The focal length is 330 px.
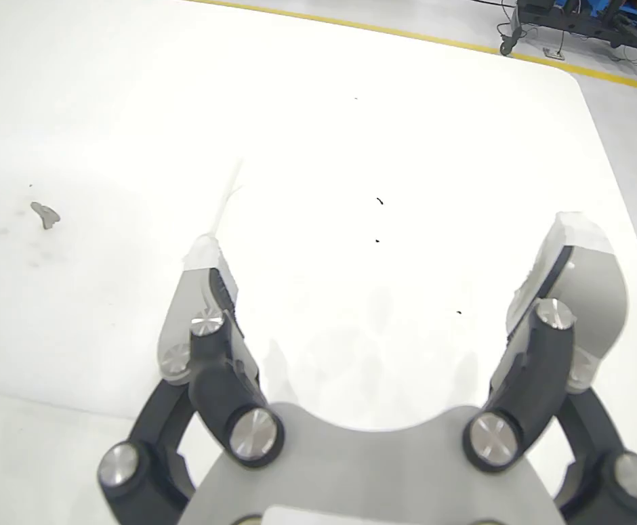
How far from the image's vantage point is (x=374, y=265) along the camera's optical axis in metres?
0.228

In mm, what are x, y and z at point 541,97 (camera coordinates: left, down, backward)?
(-263, -192, -320)

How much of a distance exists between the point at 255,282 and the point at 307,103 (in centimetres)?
19.4

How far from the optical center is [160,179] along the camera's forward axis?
263 mm

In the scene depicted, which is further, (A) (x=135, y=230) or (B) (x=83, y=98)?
(B) (x=83, y=98)

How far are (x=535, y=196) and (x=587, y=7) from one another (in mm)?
2911

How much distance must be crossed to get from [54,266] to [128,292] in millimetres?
59

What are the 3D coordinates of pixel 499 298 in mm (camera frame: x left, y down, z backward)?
(-128, 26, -216)

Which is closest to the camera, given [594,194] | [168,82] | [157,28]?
[594,194]

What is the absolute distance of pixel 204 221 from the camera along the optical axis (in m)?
0.245

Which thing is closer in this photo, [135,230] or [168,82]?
[135,230]

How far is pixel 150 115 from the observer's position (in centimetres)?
30.0

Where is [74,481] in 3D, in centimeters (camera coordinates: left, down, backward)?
(12.3, 11.1, -18.0)

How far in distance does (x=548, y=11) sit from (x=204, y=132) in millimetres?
2353

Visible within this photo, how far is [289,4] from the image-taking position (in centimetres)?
192.2

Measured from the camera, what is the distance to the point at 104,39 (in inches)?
14.36

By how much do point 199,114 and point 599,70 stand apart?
240.5 cm

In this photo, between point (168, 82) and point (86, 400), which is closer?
point (86, 400)

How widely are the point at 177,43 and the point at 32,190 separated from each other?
0.762 feet

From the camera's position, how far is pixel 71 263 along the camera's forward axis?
23.1 centimetres

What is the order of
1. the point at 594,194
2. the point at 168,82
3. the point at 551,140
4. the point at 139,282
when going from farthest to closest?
the point at 168,82 > the point at 551,140 > the point at 594,194 > the point at 139,282

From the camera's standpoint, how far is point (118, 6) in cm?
40.6

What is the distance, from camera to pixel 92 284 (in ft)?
0.734
